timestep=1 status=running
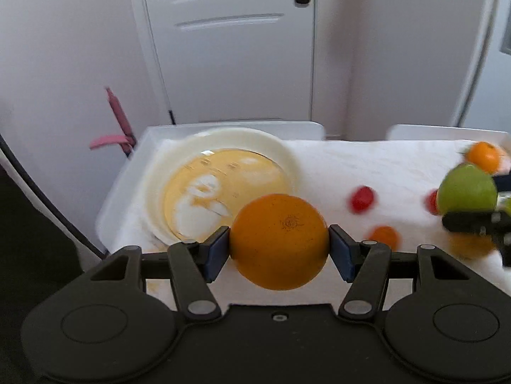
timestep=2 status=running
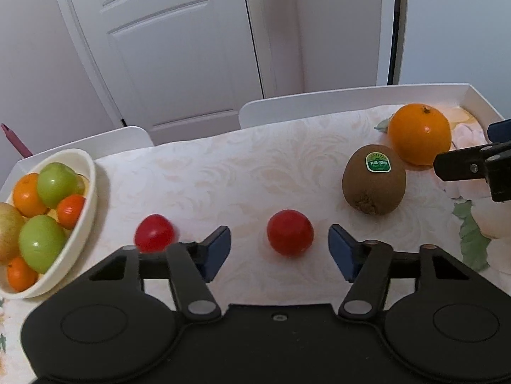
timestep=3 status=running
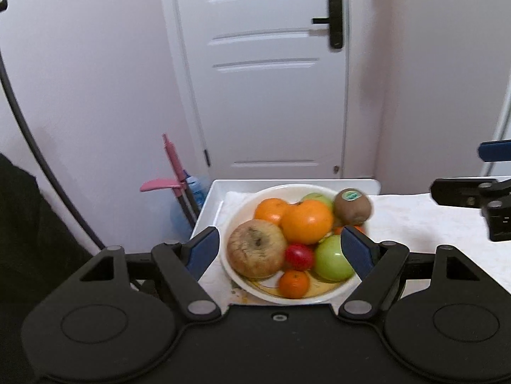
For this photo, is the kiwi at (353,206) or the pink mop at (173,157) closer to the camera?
kiwi
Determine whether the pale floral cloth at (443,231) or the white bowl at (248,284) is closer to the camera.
white bowl
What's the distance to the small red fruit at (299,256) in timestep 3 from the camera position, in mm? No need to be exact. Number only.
282
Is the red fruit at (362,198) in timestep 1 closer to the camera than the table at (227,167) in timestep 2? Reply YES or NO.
NO
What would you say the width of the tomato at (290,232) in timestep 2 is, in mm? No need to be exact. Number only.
33
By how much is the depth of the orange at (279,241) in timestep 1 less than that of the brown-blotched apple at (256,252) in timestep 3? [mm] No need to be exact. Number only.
158
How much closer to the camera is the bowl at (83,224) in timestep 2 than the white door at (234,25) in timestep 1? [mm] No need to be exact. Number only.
858
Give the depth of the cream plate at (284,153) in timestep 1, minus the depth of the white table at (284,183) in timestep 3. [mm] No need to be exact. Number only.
-74
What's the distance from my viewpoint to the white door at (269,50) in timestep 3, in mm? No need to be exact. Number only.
1110
